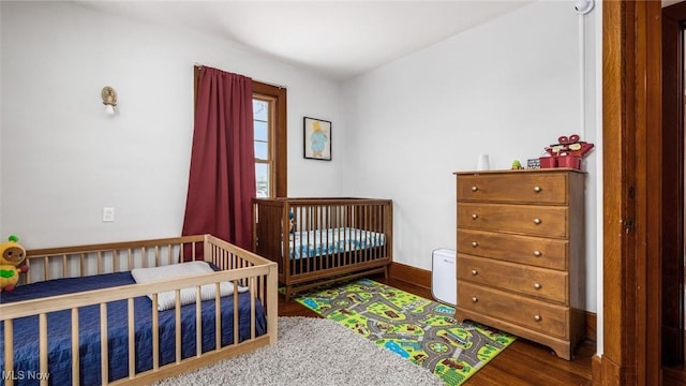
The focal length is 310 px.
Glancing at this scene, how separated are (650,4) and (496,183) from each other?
45.3 inches

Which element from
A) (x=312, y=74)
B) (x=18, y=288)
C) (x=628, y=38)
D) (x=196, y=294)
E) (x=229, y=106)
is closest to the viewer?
(x=628, y=38)

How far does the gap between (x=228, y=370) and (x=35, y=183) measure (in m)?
1.91

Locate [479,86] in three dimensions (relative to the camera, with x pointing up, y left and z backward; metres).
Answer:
(0.91, -1.16, -2.66)

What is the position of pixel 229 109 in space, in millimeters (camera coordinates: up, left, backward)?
(790, 1075, -2977)

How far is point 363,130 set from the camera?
12.2 ft

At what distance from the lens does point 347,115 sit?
394 cm

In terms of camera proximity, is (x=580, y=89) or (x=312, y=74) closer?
(x=580, y=89)

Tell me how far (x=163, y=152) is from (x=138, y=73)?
0.66 meters

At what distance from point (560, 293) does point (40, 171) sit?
11.3 feet

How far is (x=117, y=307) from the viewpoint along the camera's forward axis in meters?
1.71

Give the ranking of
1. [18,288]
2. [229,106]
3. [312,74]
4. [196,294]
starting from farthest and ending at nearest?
[312,74] > [229,106] > [18,288] > [196,294]

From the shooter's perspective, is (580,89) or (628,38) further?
(580,89)

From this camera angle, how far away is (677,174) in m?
1.68

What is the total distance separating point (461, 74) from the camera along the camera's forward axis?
2.79 meters

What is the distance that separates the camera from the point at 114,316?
160cm

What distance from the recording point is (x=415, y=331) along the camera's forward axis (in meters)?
2.09

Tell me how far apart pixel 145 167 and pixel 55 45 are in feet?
3.30

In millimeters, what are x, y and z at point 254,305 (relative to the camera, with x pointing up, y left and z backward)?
(-659, 520, -1842)

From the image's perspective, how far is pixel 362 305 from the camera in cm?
257

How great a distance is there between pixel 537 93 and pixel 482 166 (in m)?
0.64

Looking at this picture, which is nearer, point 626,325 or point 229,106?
point 626,325

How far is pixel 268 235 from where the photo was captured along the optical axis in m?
2.89
